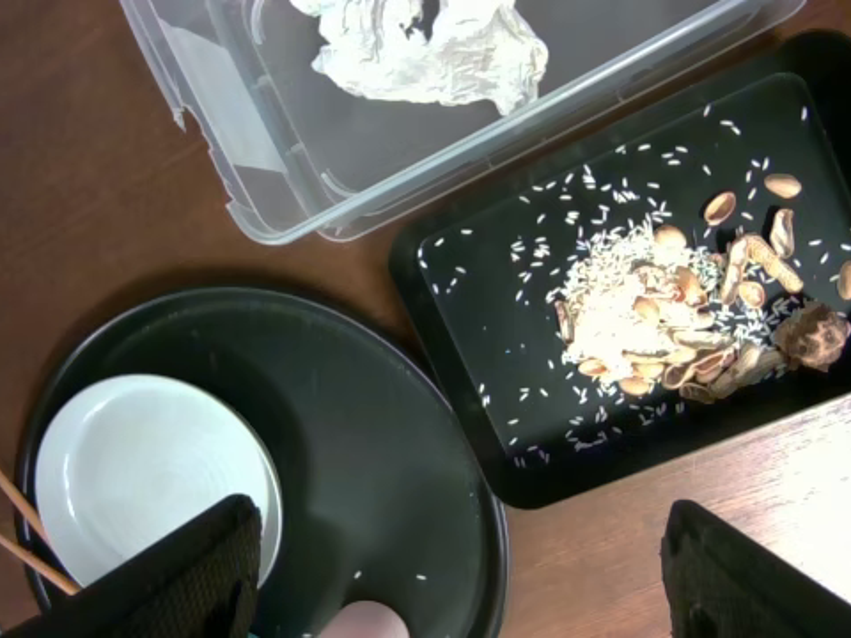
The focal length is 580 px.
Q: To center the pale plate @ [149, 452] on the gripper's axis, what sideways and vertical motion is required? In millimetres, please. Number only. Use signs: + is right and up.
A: [-225, -190]
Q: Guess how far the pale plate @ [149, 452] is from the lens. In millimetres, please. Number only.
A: 414
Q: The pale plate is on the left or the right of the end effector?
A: left
